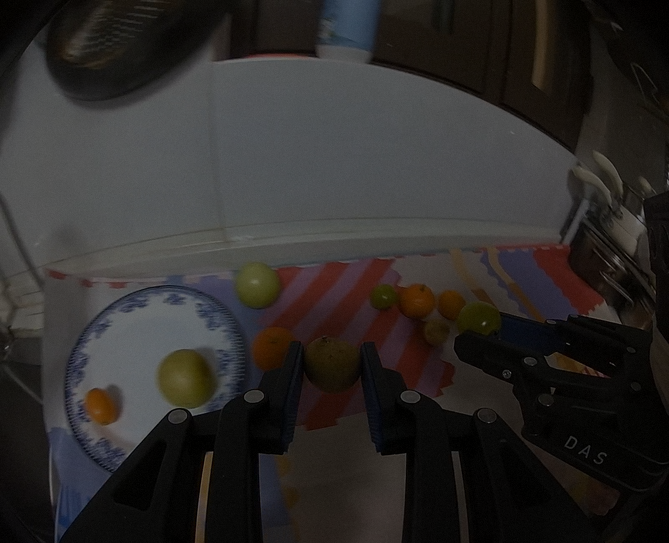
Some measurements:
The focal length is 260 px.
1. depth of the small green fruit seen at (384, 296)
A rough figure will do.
about 27 cm
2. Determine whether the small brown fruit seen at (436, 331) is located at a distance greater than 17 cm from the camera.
yes
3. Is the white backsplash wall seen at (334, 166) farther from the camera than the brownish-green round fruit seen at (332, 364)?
yes
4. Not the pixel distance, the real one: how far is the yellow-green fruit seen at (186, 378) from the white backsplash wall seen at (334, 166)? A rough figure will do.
about 24 cm
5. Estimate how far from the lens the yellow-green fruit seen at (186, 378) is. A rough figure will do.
about 16 cm
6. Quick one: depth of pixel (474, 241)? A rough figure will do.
about 36 cm
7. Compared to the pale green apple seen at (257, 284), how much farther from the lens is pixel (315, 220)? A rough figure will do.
about 5 cm
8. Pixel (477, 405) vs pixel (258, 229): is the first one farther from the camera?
no
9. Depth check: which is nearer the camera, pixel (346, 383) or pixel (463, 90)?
pixel (346, 383)
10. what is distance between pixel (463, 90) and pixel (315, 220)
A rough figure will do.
about 30 cm
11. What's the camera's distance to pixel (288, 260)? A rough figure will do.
about 30 cm
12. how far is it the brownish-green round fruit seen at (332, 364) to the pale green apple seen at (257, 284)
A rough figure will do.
about 16 cm
